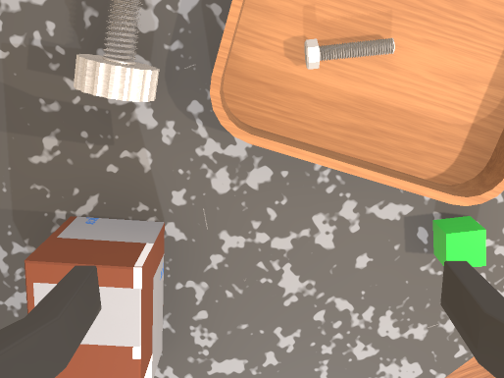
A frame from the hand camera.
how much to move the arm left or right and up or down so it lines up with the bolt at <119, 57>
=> left: 70 mm / up: 62 mm
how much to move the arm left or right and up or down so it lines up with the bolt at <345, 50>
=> right: 38 mm / up: 65 mm
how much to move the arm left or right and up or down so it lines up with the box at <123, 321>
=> left: 68 mm / down: 56 mm
